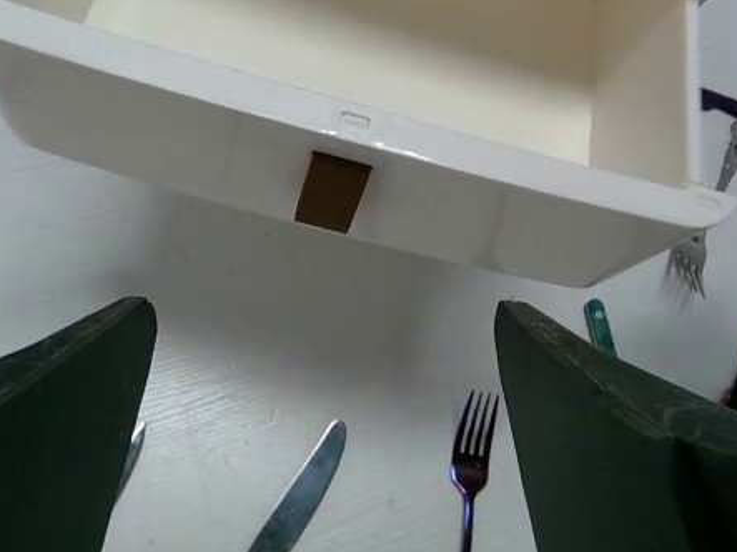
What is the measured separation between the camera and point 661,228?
0.224 m

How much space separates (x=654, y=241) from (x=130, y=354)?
0.603 feet

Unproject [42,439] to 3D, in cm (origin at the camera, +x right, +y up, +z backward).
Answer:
(-4.9, -2.5, -9.8)

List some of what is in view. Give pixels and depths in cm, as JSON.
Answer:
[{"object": "drawer", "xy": [242, 137], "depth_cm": 21.2}]

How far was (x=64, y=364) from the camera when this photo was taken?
104 mm

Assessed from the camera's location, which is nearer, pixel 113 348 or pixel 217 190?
pixel 113 348

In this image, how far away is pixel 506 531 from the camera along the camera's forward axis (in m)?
0.395

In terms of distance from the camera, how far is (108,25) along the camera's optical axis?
263mm

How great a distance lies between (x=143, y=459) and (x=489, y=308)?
0.234m

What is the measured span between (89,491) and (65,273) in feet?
0.984

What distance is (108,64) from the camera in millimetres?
190

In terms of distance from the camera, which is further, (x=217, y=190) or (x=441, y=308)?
(x=441, y=308)

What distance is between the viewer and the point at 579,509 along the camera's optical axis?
100 millimetres

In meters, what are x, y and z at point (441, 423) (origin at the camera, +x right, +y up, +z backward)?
(0.045, -0.090, -0.407)

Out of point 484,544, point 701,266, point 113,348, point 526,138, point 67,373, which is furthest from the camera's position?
point 701,266

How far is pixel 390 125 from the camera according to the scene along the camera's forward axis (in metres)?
0.204

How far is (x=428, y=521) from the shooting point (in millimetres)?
386

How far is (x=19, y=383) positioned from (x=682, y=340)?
0.462 m
